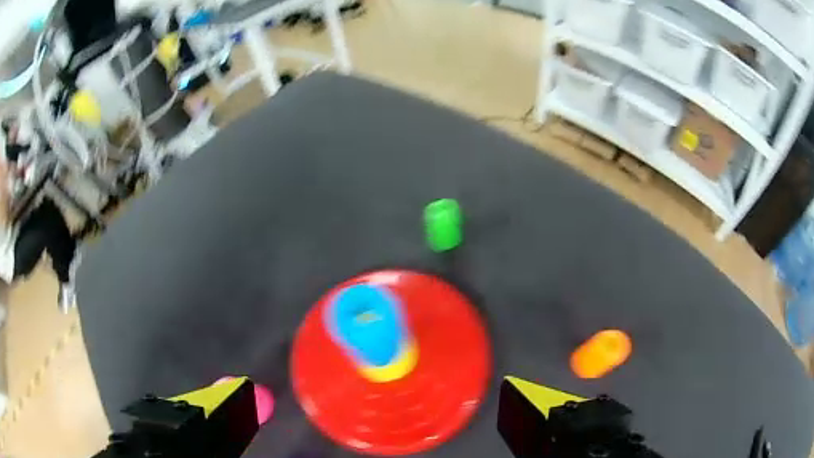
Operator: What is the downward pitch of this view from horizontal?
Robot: about 53 degrees
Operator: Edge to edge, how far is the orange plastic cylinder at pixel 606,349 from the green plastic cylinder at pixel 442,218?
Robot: about 0.160 m
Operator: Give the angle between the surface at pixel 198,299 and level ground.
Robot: about 0 degrees
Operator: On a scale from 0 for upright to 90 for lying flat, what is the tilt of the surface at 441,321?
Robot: about 87 degrees
